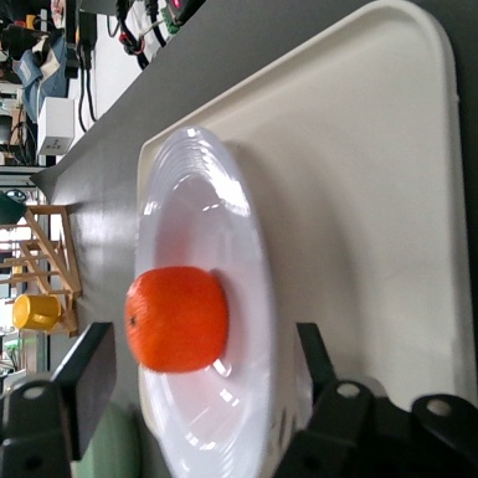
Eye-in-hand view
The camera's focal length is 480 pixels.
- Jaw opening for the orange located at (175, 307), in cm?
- 6.5 cm.
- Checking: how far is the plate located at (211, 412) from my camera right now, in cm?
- 33.2 cm.
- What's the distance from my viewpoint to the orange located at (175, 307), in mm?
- 295 mm.
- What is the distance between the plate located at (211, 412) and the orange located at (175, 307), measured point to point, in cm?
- 9.4 cm.
